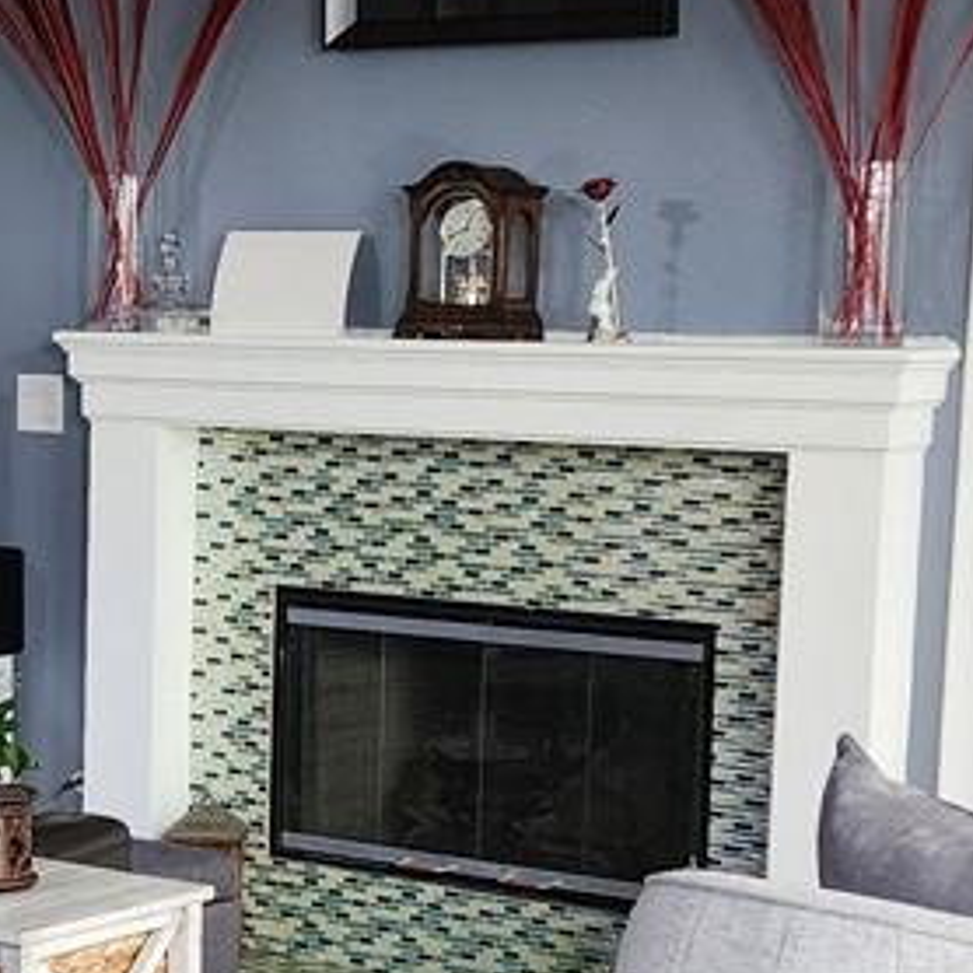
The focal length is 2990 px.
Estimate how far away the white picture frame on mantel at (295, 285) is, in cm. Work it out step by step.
Edges: (212, 284), (353, 284)
True size: about 25.9 cm
Size in pixels = 353 - 212 = 141 px
Distance from the camera = focal length * true size / size in pixels = 2990 * 25.9 / 141 = 549.2 cm
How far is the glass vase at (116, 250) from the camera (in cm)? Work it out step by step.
Edges: (131, 170), (113, 329)
True size: about 30.6 cm
Size in pixels = sqrt((131 - 113)^2 + (329 - 170)^2) = 160 px
Distance from the camera = focal length * true size / size in pixels = 2990 * 30.6 / 160 = 571.8 cm
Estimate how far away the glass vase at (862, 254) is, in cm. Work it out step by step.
Edges: (873, 162), (871, 347)
True size: about 29.6 cm
Size in pixels = sqrt((873 - 871)^2 + (347 - 162)^2) = 185 px
Distance from the camera = focal length * true size / size in pixels = 2990 * 29.6 / 185 = 478.4 cm
